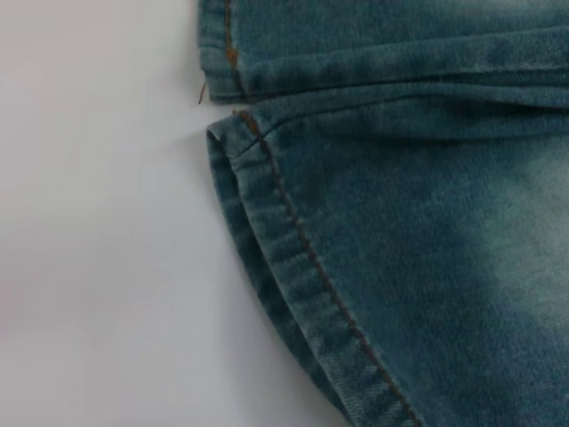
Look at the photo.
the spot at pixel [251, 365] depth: 0.16 metres
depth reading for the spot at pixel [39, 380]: 0.16 metres
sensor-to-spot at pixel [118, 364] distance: 0.16 metres
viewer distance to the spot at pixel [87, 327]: 0.16 metres
